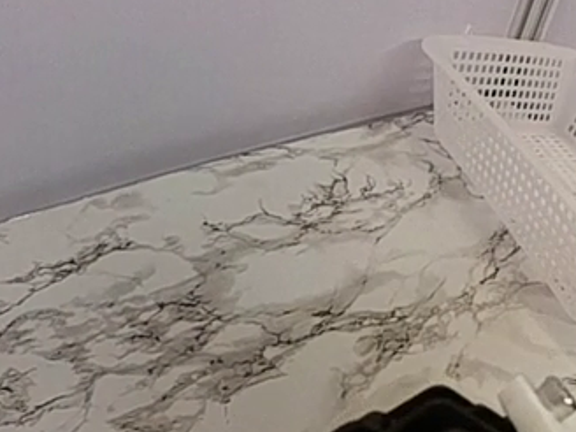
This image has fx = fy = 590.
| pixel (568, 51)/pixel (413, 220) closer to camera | pixel (413, 220) |
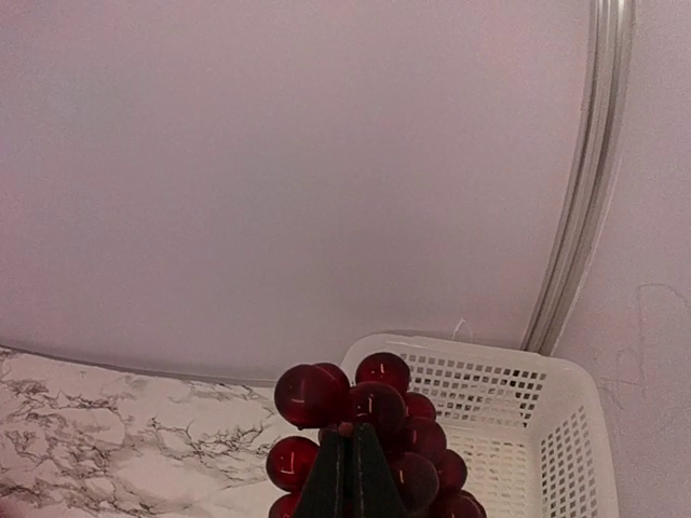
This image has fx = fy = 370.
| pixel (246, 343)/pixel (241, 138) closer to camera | pixel (241, 138) |
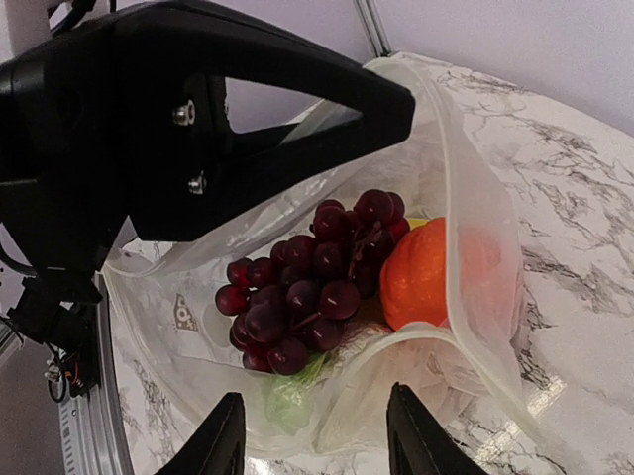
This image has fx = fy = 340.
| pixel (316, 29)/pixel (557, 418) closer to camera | pixel (557, 418) |
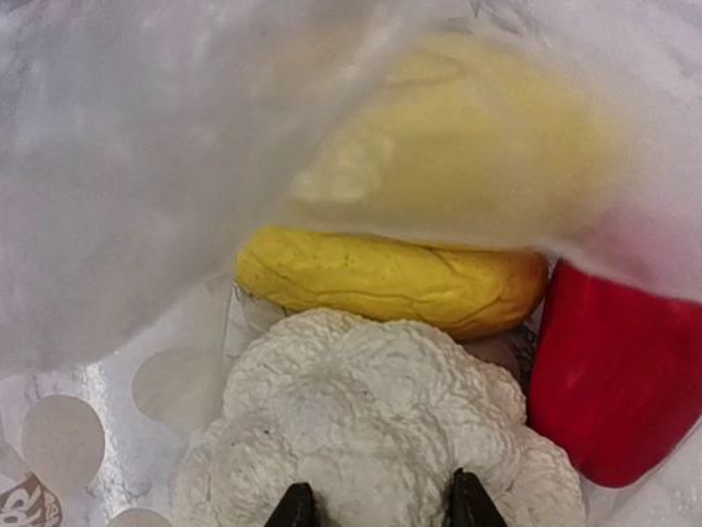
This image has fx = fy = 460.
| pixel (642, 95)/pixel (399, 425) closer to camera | pixel (399, 425) |
